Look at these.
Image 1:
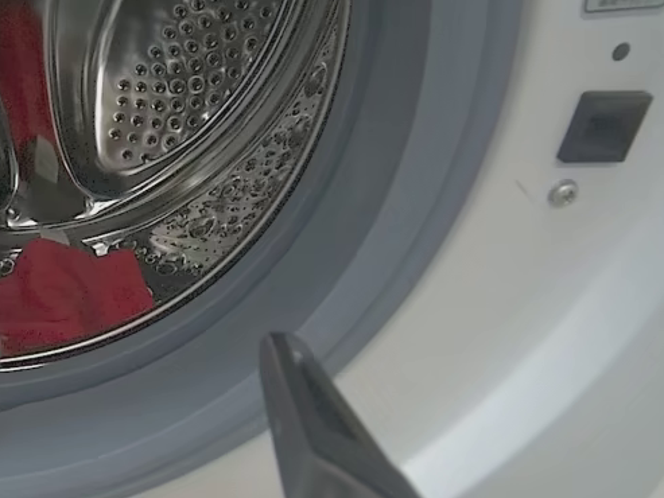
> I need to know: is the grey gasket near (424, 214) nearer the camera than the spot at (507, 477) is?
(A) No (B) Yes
(B)
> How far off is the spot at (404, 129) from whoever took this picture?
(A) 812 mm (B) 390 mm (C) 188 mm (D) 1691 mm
(C)
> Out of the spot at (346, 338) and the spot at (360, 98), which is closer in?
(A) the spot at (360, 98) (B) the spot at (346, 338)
(A)
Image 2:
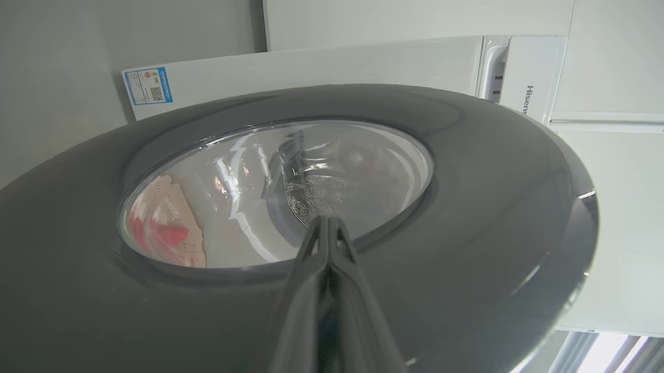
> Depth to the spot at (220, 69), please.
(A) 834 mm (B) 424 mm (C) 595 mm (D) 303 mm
(B)
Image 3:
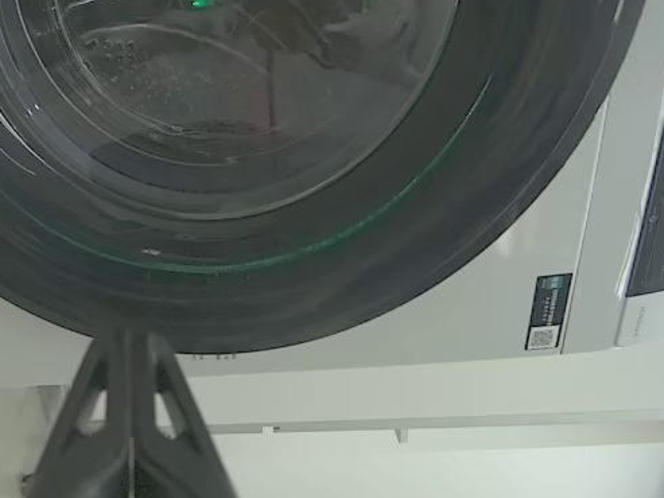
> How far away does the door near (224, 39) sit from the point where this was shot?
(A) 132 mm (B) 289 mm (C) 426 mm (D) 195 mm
(C)
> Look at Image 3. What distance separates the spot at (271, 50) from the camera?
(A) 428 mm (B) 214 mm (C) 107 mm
(A)
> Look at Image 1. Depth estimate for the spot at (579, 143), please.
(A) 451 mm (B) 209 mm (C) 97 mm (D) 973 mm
(B)
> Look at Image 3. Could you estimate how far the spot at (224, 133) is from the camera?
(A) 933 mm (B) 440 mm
(B)
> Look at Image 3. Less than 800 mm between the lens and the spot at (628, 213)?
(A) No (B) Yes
(B)
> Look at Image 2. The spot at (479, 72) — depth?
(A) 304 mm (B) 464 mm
(A)
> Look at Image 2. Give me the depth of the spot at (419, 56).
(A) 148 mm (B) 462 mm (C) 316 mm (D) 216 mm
(C)
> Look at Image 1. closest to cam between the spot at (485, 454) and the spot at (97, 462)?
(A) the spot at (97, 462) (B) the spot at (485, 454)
(A)
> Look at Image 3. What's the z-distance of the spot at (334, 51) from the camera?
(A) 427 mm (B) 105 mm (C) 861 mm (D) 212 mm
(A)
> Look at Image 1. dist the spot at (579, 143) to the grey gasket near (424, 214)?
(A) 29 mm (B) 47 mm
(B)
